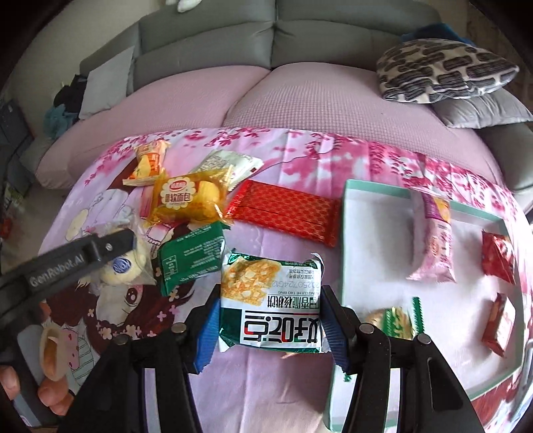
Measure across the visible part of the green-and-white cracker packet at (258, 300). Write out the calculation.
True size ≈ 5.3 cm
Edges: (220, 300), (320, 302)
Apparent size = √((320 − 220)² + (302 − 300)²) = 100 px
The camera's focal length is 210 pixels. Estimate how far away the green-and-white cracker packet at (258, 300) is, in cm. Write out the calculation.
Distance from the camera = focal length × true size ÷ apparent size = 210 × 5.3 ÷ 100 = 11.1 cm
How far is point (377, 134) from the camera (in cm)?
29.5
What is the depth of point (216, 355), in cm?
15.2
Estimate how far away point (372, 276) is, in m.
0.173
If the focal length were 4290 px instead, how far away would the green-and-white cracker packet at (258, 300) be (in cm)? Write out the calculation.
Distance from the camera = focal length × true size ÷ apparent size = 4290 × 5.3 ÷ 100 = 227.4 cm
